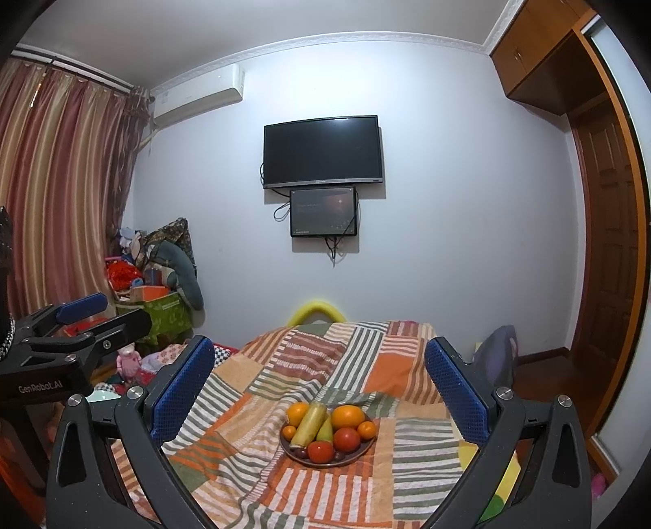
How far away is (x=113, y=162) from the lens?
1.373 meters

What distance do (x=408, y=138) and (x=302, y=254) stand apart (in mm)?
1006

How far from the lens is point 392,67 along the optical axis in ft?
4.208

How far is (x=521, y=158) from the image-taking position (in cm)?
120.8

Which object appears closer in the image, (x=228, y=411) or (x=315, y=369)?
(x=228, y=411)

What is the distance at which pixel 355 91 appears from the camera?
1.361 meters

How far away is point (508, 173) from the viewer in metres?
1.249

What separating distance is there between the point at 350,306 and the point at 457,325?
741mm

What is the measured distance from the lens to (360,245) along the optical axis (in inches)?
59.07

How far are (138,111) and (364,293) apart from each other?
241.2cm

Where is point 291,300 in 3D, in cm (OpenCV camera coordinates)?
(-17.6, 20.2, 162.1)

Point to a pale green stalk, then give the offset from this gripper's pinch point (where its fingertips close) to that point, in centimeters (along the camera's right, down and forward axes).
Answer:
(309,423), offset (-1.7, 25.9, 28.9)

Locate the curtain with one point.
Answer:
(53, 183)

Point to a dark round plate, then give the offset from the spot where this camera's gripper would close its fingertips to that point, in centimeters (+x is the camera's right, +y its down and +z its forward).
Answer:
(366, 448), offset (8.8, 29.2, 24.3)

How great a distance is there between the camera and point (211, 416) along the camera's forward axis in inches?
18.69

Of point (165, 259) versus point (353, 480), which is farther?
point (165, 259)

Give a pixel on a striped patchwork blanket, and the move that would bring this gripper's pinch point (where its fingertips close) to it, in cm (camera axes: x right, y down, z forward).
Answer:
(317, 358), offset (-0.2, 22.7, 58.5)

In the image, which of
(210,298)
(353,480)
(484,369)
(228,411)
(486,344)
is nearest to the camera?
(353,480)

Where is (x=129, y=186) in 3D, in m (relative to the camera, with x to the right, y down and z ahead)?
(-1.662, -0.731, 1.661)

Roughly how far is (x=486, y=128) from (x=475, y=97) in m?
0.265

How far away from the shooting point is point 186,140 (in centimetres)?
160.8
